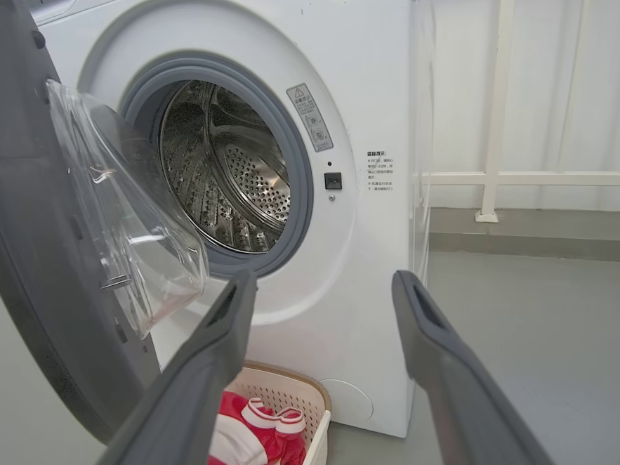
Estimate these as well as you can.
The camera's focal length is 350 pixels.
Tell me the distance from the viewpoint to the surface at 604,113. 108.9 cm
Depth-wise, which is further back, the surface at 308,416 or the surface at 471,229? the surface at 471,229
how far between the surface at 471,229 and the surface at 586,215 43.6 cm
How far is the surface at 586,215 from me, looking through this camera? 123.5 cm
Camera distance of the surface at 270,5? 38.7 cm
